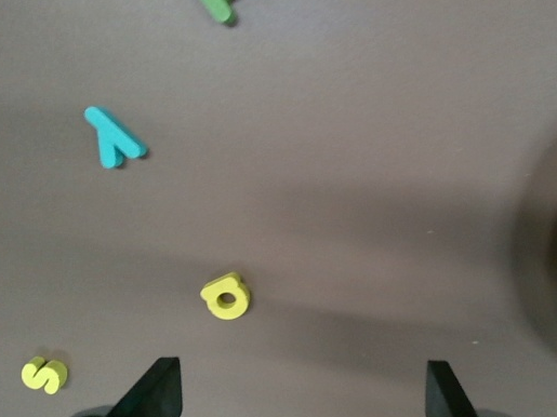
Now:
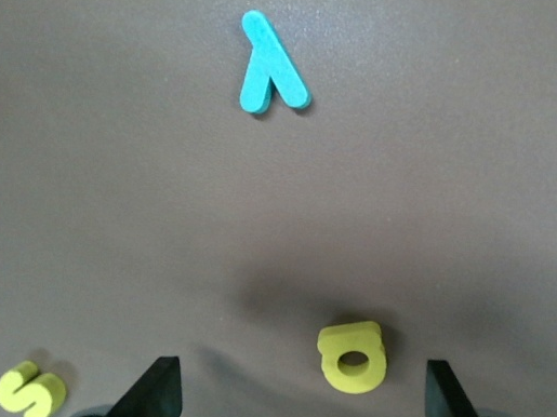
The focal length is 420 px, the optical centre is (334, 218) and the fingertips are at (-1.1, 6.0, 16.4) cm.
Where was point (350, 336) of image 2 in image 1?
[219, 284]
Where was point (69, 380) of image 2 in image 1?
[66, 361]
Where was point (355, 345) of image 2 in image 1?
[223, 289]
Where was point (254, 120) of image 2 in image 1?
[116, 170]
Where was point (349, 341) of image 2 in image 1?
[218, 287]
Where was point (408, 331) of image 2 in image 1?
[255, 271]
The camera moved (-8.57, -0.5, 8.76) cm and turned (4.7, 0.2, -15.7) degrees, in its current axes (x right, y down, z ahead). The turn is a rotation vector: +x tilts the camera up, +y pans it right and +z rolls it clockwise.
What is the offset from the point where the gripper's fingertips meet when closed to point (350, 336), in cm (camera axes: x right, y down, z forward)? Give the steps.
In image 1: (219, 284)
Lens distortion: small
Without the rotation = (219, 284) rotated by (-4.7, -0.2, 15.7) degrees = (197, 285)
Parallax in x = 197 - 350 = -153 px
Pixels from centre = 197 - 334 = -137 px
Depth = (focal length × move right - pixels from centre × move ahead) / parallax = (420 × (-8.57) - (-137) × 8.76) / (-153) = (-3599.4 - (-1200.12)) / (-153) = -2399.28 / (-153) = 15.7 cm
Right of the camera = (x - centre x) × depth / focal length = (350 - 334) × 15.7 / 420 = 0.6 cm
Down from the camera = (y - centre y) × depth / focal length = (336 - 218) × 15.7 / 420 = 4.4 cm
Offset = (right, down, depth) - fingertips = (0.6, 4.4, 15.7) - (-1.1, 6.0, 16.4) = (1.7, -1.6, -0.7) cm
Is that point where the fingertips would close? maybe
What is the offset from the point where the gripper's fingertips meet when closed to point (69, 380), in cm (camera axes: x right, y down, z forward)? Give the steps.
In image 1: (66, 361)
Lens distortion: small
Without the rotation = (66, 361) rotated by (-4.7, -0.2, 15.7) degrees = (23, 319)
Parallax in y = 319 - 380 = -61 px
Pixels from centre = 319 - 218 = 101 px
Depth = (focal length × move down - pixels from centre × move ahead) / parallax = (420 × (-0.5) - 101 × 8.76) / (-61) = (-210 - 884.76) / (-61) = -1094.76 / (-61) = 17.9 cm
Right of the camera ≈ -11.4 cm
Down from the camera ≈ 7.0 cm
Offset = (right, down, depth) - fingertips = (-11.4, 7.0, 17.9) - (-1.1, 6.0, 16.4) = (-10.3, 1.0, 1.5) cm
Is that point where the fingertips would close? no
